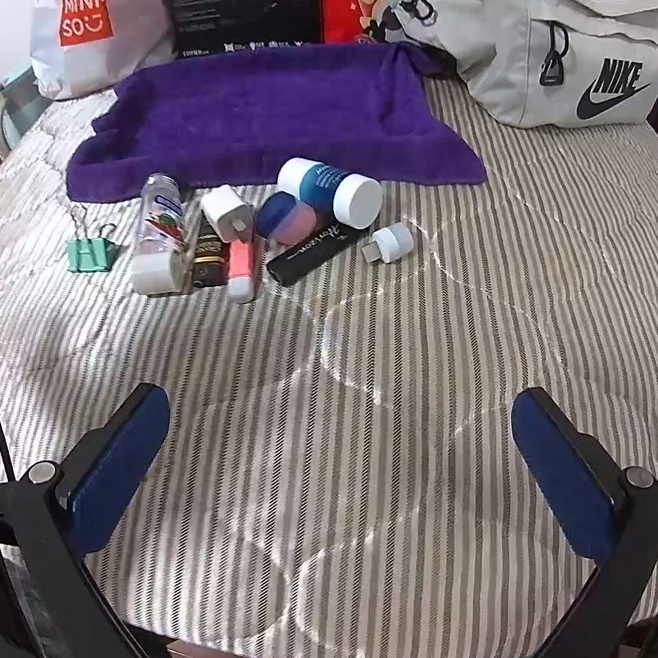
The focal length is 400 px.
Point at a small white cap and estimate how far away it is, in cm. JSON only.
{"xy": [357, 200], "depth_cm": 26.0}
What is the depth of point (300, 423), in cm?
21.2
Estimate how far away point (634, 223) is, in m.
0.301
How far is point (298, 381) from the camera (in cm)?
22.7
